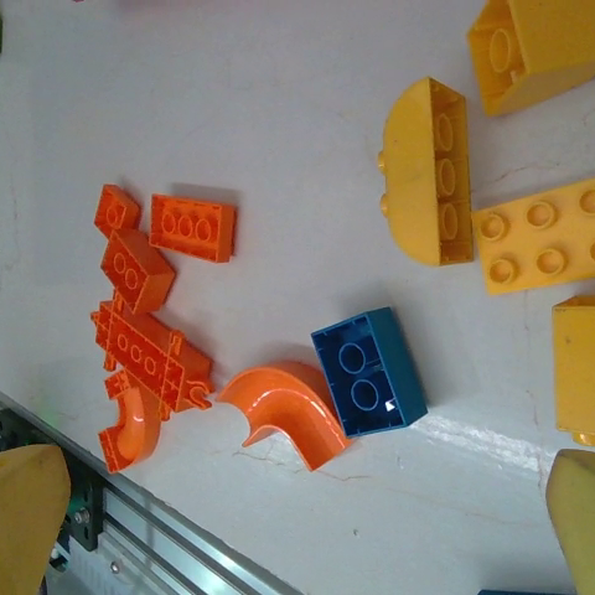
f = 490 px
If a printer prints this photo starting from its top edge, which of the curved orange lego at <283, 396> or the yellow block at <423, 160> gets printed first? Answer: the yellow block
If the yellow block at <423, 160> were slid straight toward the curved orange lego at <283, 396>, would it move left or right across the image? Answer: left
